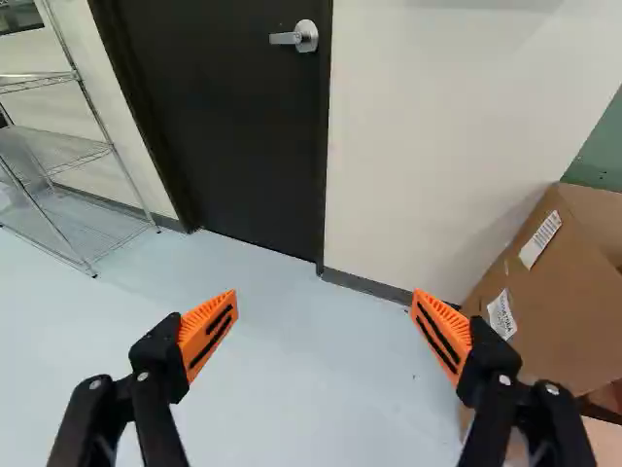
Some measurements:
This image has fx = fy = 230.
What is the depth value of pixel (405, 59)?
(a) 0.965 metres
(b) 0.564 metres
(b)
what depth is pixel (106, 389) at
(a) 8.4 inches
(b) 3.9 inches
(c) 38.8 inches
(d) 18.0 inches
(b)
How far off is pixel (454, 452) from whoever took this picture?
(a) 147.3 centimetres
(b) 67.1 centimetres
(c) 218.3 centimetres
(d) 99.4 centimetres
(b)
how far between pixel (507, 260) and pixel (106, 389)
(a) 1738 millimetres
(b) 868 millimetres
(b)
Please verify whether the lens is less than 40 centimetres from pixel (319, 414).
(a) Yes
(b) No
(b)
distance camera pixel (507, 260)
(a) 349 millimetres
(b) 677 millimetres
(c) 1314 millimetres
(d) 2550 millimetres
(b)
